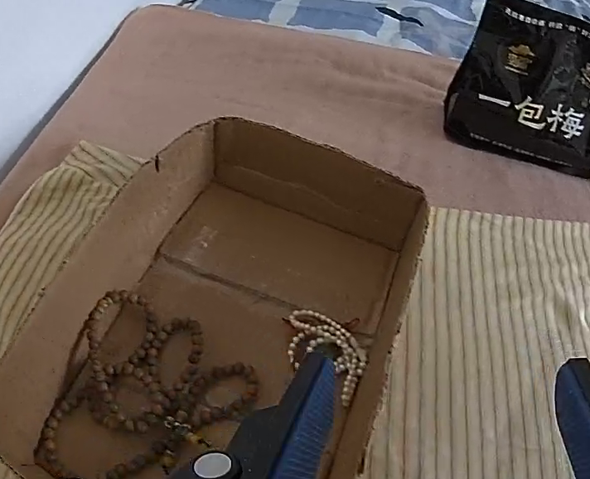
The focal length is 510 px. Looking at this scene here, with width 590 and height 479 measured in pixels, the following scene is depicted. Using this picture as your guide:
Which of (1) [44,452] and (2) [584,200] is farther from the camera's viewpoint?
(2) [584,200]

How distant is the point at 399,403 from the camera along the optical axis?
0.286 meters

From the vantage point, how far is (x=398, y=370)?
0.300 m

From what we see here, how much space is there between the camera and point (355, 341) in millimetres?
304

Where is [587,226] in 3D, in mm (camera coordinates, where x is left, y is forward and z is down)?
(-251, 390, -12)

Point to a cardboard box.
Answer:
(408, 229)

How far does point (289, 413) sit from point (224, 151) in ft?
0.958

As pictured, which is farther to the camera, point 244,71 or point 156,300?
point 244,71

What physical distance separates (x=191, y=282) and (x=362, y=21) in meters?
0.482

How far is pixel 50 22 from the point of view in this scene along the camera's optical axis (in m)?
0.412

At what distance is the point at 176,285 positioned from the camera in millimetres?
323

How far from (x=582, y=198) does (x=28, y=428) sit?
482 millimetres

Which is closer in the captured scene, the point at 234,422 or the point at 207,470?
the point at 207,470

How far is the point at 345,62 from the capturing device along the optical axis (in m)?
0.543

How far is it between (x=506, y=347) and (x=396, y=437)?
0.103 meters

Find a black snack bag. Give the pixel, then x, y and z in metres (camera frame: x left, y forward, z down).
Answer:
(566, 97), at (-0.246, 0.414, -0.136)

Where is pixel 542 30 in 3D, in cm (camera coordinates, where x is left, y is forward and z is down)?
(-21.1, 39.1, -19.1)

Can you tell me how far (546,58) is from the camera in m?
0.402

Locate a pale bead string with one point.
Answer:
(326,337)

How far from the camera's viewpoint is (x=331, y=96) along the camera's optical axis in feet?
1.640
